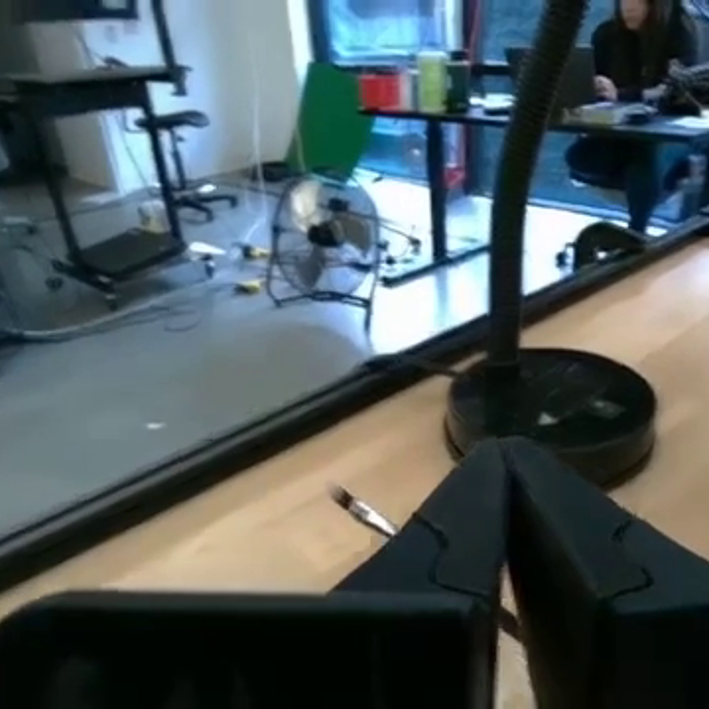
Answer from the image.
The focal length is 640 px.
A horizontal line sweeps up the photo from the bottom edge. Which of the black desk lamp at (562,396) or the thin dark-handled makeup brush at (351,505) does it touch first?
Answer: the thin dark-handled makeup brush
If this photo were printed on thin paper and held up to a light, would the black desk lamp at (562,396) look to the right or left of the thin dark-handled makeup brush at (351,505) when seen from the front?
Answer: right
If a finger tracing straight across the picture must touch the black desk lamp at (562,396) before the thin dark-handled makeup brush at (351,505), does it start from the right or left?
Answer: right
